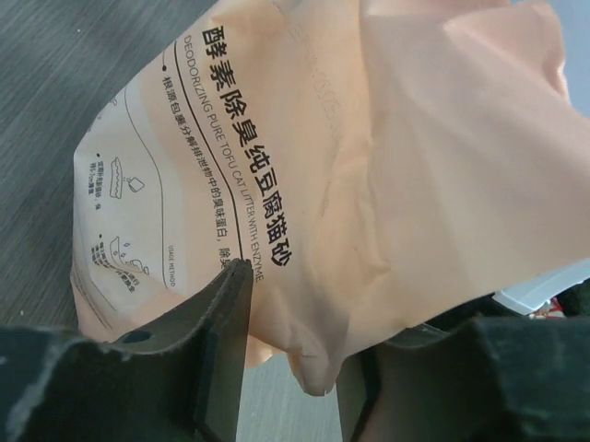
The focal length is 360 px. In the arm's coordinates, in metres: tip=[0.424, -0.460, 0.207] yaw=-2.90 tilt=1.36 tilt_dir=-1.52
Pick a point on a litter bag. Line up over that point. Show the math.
Litter bag: at (385, 152)
Spot straight below the gripper: (131, 319)
Offset right in the image: about -0.024 m (measured parallel to the ground, though from here the point appears right of the landing spot)
Offset up in the image: about 0.010 m
Image right, in the arm's axes = (cos(yaw), sin(yaw)) = (cos(-2.90), sin(-2.90)) = (-0.971, -0.239)
Image up, in the arm's axes = (-sin(yaw), cos(yaw)) = (0.239, -0.971)
Move = offset right * image right + offset up * image up = -0.024 * (-0.971, -0.239) + 0.010 * (0.239, -0.971) = (0.026, -0.004) m
Target = tip + move = (0.424, -0.460) + (0.026, -0.004) = (0.450, -0.464) m
Length of the move = sqrt(0.026^2 + (-0.004)^2) = 0.026 m
Already lined up (within 0.02 m)? 0.026 >= 0.02, so no
